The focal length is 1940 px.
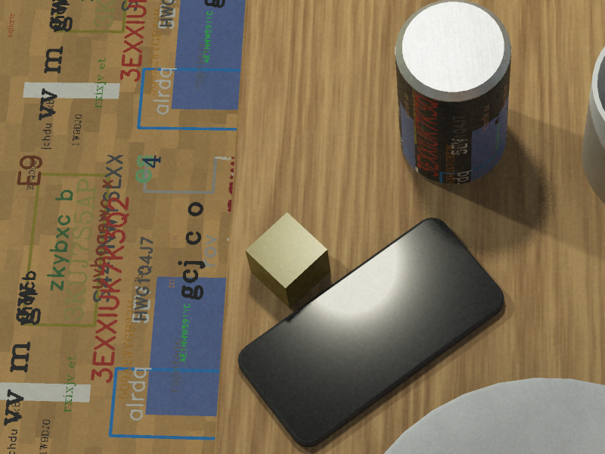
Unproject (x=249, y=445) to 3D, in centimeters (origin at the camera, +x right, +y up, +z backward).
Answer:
(-3.1, -12.9, -114.6)

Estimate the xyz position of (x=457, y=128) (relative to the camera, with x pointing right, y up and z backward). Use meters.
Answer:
(0.090, 0.057, -1.125)

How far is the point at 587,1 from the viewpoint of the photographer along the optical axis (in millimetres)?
1246

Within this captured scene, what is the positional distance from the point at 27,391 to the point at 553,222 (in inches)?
31.22

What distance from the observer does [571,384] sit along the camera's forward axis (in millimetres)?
1128

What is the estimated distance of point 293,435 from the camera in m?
1.139

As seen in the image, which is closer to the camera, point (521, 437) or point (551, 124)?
point (521, 437)

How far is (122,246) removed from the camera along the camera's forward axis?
6.223 feet

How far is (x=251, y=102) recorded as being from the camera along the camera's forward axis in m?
1.235

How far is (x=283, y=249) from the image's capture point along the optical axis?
1156 mm

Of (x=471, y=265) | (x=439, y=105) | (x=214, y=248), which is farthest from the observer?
(x=214, y=248)

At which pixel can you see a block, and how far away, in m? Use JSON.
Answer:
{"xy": [288, 260], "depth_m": 1.153}

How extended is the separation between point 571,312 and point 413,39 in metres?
0.195

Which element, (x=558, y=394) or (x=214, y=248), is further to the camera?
(x=214, y=248)

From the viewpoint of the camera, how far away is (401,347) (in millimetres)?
1154

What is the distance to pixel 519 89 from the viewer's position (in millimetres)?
1225

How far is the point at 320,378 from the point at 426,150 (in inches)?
5.93

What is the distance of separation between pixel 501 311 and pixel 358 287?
3.42 inches
